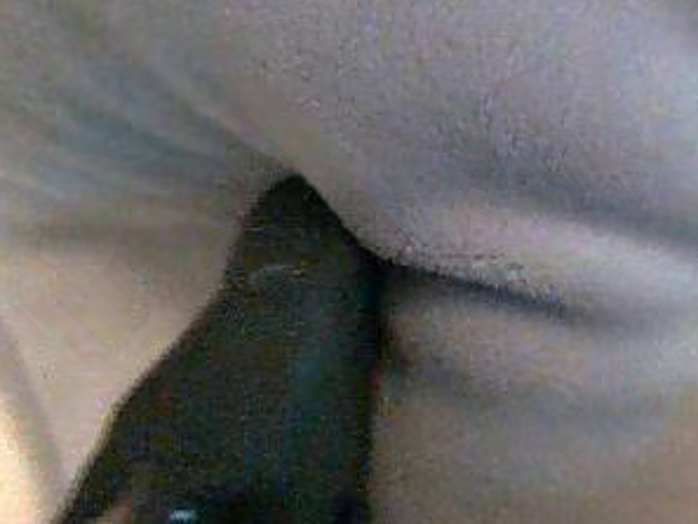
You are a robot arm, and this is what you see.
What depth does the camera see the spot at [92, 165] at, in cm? Maybe 9.1 centimetres.
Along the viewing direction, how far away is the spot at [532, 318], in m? Roughly 0.076 metres.
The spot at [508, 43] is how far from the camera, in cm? It's 6.6 centimetres away.
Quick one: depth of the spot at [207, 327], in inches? The depth is 2.9 inches.
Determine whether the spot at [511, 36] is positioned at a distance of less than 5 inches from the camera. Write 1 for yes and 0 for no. 1
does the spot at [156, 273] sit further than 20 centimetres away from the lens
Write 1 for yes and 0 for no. 0
